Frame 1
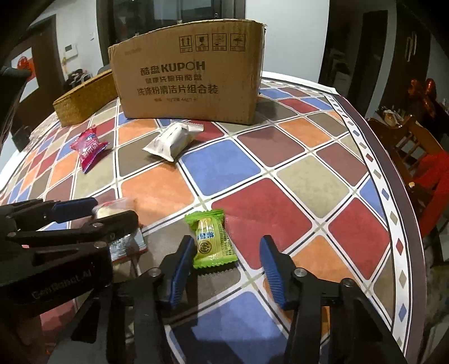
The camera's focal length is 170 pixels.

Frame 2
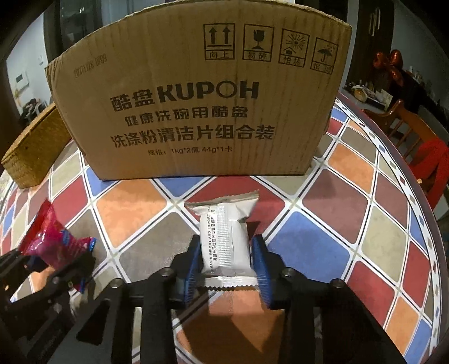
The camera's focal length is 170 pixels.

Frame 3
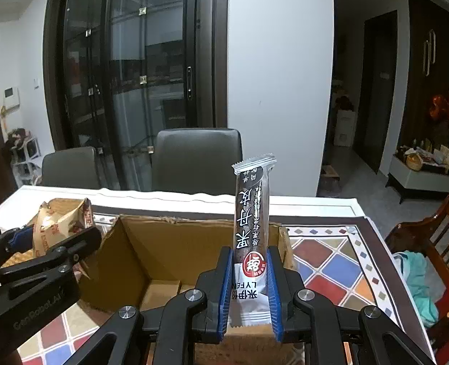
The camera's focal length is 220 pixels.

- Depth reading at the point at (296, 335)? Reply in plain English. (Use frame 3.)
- Roughly 6 cm.
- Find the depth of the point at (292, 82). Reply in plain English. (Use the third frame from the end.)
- The point at (292, 82) sits about 44 cm away.
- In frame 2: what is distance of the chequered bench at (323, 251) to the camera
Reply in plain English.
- 12 cm or so.
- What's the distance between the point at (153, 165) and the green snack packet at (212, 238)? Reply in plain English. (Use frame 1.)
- roughly 12 cm
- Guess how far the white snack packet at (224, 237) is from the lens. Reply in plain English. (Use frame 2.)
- Roughly 10 cm.
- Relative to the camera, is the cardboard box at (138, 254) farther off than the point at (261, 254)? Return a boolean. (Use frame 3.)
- True
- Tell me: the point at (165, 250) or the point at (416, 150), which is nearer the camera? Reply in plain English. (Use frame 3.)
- The nearer one is the point at (165, 250).
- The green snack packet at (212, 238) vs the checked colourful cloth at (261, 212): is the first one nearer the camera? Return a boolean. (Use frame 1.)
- True
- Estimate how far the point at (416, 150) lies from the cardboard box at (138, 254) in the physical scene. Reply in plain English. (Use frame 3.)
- 240 cm or so.
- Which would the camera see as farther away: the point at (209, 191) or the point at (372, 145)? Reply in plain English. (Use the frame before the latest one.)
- Looks like the point at (372, 145).
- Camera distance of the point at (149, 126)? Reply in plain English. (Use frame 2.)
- About 11 cm from the camera.
